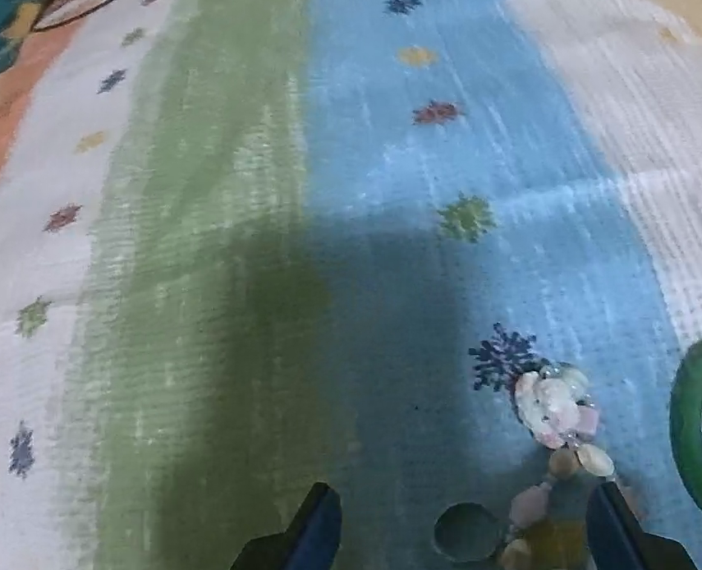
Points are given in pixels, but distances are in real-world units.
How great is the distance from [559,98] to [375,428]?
0.533 ft

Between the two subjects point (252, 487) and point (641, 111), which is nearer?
point (252, 487)

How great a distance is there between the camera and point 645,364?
0.136 meters

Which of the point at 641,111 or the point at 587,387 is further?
the point at 641,111

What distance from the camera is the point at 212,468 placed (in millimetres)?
149

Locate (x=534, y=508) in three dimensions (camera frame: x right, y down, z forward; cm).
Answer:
(5.0, 6.2, 12.3)

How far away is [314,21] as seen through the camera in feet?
0.900

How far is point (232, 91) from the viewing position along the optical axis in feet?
0.819

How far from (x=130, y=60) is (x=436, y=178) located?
249 millimetres

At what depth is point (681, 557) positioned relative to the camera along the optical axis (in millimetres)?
67

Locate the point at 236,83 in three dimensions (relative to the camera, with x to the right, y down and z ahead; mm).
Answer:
(-65, -109, 253)

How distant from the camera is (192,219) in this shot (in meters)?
0.206

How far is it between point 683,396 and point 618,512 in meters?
0.065

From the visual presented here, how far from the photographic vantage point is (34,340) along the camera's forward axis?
19.1 cm

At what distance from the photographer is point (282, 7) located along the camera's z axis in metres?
0.292

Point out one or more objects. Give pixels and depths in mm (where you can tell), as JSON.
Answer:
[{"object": "beaded bracelet", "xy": [557, 477]}, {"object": "small round disc", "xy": [467, 532], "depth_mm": 124}, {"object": "striped cloth", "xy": [619, 75], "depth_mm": 205}]

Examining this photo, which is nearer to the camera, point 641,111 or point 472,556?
point 472,556

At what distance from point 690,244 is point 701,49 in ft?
0.500
